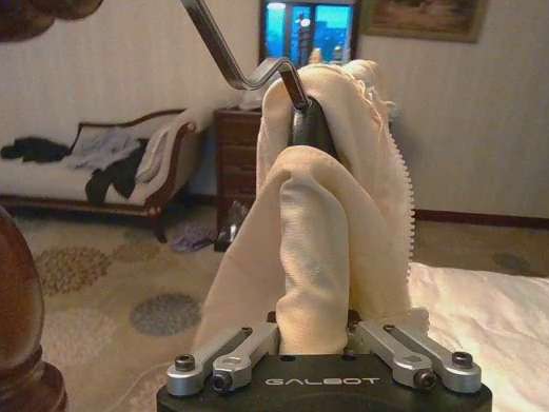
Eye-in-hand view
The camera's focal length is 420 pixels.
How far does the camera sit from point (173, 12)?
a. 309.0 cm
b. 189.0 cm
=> a
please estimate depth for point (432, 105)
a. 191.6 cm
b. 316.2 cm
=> b
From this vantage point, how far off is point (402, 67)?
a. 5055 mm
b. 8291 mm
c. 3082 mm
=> c
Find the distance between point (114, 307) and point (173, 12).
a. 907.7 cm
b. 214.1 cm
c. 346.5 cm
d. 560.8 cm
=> b
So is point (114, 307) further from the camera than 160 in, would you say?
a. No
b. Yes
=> a
